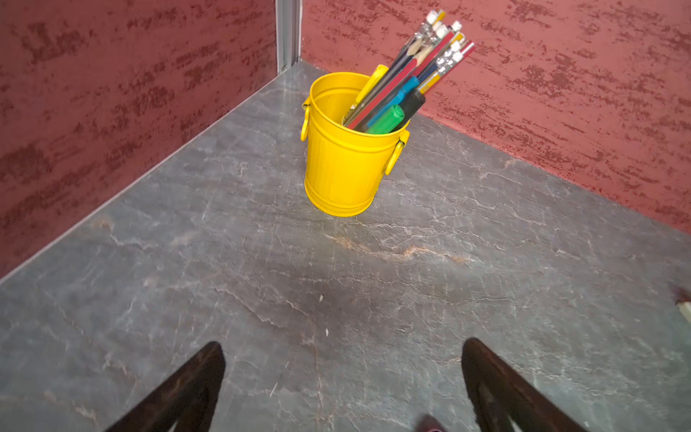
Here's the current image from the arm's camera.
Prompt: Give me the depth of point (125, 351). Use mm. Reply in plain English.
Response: From where the picture was taken, point (125, 351) is about 186mm away.

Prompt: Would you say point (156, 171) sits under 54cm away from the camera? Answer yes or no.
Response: Yes.

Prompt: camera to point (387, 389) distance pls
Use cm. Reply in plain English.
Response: Point (387, 389) has a depth from the camera of 20.4cm.

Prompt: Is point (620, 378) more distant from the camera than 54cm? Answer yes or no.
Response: No.

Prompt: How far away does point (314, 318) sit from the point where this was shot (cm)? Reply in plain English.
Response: The camera sees point (314, 318) at a depth of 22.4cm.

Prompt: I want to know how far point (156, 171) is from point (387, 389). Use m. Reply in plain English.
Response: The 3D distance between point (156, 171) and point (387, 389) comes to 0.319m.

